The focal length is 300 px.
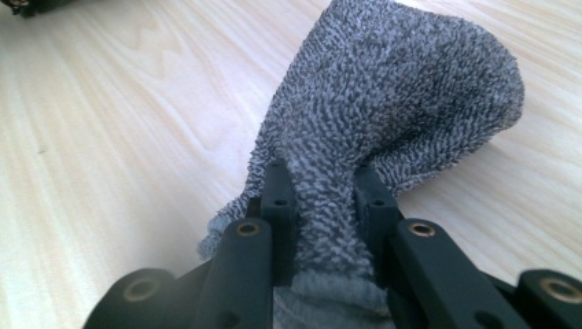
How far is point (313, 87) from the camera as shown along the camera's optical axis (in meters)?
0.097

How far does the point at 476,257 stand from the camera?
0.422ft

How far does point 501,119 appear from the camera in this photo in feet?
0.316

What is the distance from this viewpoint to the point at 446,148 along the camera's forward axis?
0.329ft

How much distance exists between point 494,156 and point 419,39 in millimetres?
90

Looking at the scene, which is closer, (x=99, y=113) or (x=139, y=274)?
(x=139, y=274)

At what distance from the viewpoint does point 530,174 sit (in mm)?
141

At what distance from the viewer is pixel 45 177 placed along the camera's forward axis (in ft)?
0.588

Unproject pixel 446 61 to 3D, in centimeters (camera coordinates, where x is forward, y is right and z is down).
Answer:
(9.1, 4.8, -3.2)

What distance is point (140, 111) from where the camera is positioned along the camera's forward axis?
191 mm

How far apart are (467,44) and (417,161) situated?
0.129 feet

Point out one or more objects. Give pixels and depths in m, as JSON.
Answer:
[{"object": "fuzzy grey knit cloth", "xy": [391, 103], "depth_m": 0.090}]

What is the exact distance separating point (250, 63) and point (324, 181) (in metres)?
0.137

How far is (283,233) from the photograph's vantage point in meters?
0.074

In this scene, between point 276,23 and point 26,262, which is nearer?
point 26,262

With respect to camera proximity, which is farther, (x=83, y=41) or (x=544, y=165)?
(x=83, y=41)

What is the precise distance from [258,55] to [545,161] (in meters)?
0.170

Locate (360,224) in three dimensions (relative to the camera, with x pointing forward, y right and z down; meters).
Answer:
(0.080, 0.019, 0.016)
